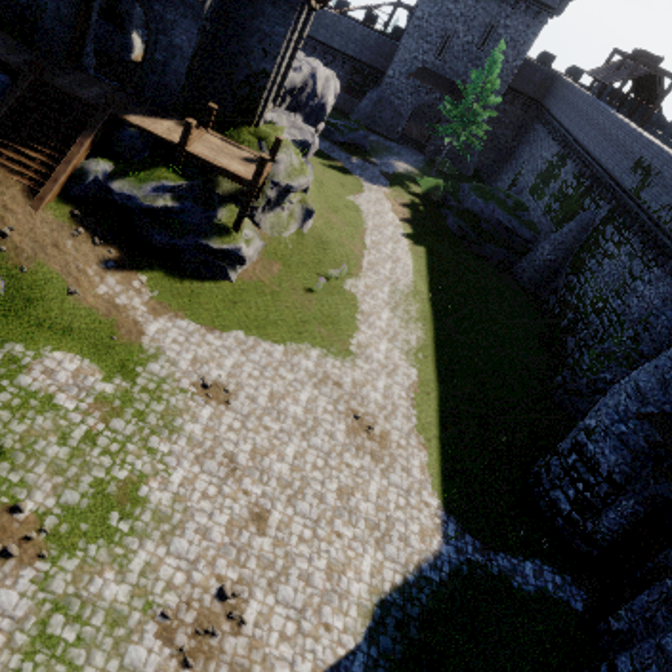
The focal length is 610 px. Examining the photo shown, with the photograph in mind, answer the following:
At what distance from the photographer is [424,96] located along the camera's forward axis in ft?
186

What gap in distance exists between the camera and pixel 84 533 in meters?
13.0

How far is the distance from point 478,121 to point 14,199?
3940cm

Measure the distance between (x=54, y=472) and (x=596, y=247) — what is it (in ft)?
107

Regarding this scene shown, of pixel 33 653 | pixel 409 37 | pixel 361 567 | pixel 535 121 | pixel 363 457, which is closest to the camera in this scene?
pixel 33 653

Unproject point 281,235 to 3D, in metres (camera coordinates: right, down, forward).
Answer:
(-2.65, -4.63, 28.22)

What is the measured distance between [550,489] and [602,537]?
86.0 inches

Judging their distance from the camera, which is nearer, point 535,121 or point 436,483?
point 436,483

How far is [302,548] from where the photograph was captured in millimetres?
15602

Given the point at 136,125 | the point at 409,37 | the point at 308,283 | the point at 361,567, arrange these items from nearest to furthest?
the point at 361,567 < the point at 136,125 < the point at 308,283 < the point at 409,37

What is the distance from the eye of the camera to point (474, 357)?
29.0 m

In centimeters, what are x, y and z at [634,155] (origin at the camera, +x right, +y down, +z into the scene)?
(1633, -1003, 3681)

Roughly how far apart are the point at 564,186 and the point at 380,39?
23.6 m

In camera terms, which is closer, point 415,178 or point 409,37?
point 415,178

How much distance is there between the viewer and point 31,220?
61.6 feet

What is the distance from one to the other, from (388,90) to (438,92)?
4343 millimetres

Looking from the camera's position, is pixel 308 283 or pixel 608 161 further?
pixel 608 161

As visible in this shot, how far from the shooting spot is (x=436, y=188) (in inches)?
1845

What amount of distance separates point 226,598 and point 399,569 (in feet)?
17.8

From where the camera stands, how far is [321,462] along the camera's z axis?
18.5 meters

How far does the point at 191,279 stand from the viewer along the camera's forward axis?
22843mm

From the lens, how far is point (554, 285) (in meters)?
39.8

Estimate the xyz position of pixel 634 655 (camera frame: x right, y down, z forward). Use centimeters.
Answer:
(749, 817, 1656)
